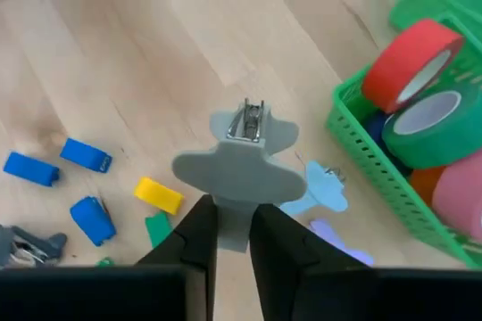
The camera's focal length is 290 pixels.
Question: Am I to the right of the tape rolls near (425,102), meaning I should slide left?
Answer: No

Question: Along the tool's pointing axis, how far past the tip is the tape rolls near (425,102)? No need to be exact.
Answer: Roughly 4 inches

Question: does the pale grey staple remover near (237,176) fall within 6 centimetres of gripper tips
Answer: Yes

